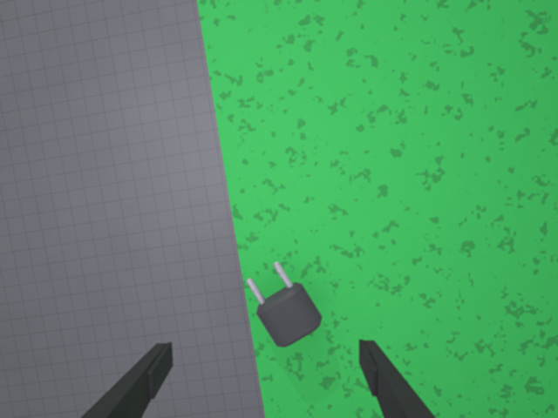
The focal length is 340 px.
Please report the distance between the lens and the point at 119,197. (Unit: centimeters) 21.6 centimeters.
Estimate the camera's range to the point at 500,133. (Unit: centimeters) 19.9 centimeters.
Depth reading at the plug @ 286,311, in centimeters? 19.2 centimeters.
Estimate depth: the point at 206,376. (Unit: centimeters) 21.9 centimeters.
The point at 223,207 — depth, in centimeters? 21.2 centimeters.
